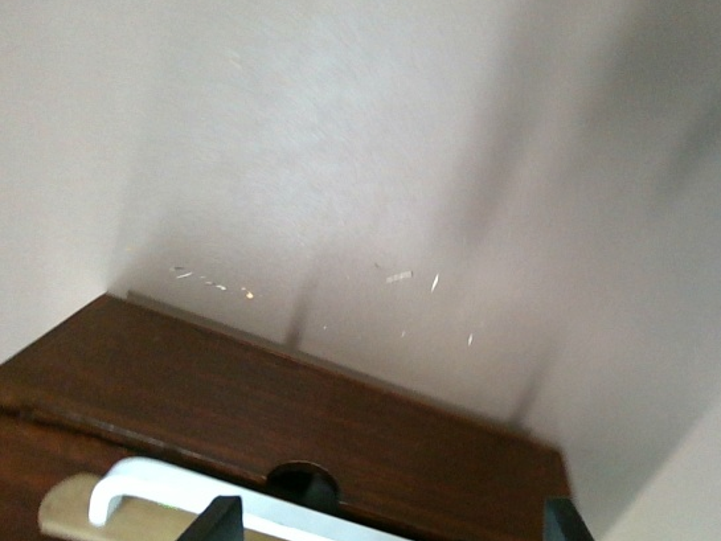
sideways alignment to the handle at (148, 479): left by 11 centimetres
axial distance tip to the handle: 5 centimetres
